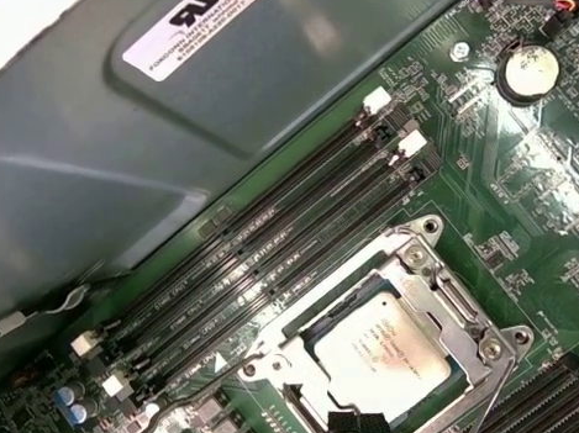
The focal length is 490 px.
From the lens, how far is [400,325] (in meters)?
0.184

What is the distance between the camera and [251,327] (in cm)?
20.1

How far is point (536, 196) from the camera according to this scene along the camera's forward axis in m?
0.184

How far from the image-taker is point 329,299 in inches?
7.68

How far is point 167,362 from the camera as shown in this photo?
0.206 meters

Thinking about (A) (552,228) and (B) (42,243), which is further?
(A) (552,228)

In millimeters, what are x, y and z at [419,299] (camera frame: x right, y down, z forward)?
(50, 32, 184)

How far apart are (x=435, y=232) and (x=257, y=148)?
7.7cm

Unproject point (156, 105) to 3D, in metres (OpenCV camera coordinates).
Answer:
(-0.029, -0.024, 0.110)

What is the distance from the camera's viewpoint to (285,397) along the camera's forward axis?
0.194 meters

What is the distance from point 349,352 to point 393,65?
115 millimetres

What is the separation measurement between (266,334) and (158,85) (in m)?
0.124

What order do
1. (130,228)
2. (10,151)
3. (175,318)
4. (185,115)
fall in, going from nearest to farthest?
(10,151), (185,115), (130,228), (175,318)

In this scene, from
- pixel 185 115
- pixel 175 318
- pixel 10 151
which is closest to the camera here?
pixel 10 151

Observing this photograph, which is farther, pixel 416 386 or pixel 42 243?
pixel 416 386

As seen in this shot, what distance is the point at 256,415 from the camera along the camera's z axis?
20.1 centimetres

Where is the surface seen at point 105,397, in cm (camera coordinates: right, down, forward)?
(-7.9, 7.8, 21.2)

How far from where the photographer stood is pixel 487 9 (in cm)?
18.8

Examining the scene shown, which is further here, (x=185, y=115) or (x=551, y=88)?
(x=551, y=88)

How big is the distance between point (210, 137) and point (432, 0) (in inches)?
3.94

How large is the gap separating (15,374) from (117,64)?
0.185 metres

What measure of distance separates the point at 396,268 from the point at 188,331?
0.090m

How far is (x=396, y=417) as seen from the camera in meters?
0.189
